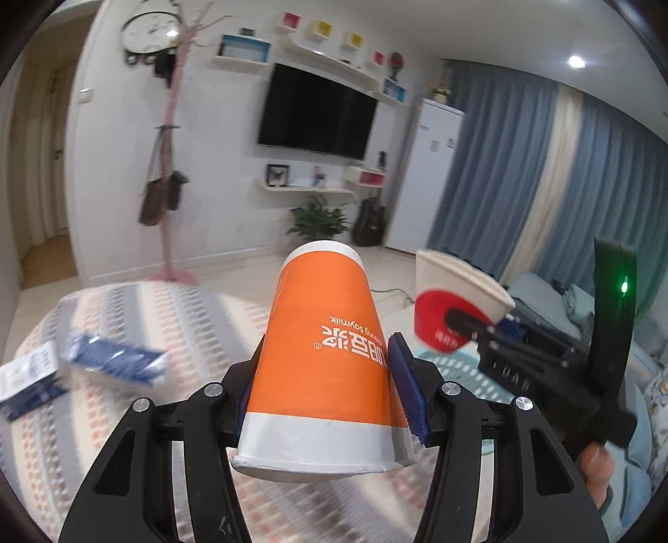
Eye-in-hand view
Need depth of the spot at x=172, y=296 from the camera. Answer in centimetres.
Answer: approx. 32.1 centimetres
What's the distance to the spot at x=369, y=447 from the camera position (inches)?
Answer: approx. 2.6 inches
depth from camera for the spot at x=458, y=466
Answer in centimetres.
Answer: approx. 4.5 centimetres
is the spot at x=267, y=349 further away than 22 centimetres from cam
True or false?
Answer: false
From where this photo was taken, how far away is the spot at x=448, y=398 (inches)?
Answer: approx. 2.8 inches
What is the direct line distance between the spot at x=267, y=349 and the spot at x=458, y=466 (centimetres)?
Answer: approx. 7.9 centimetres
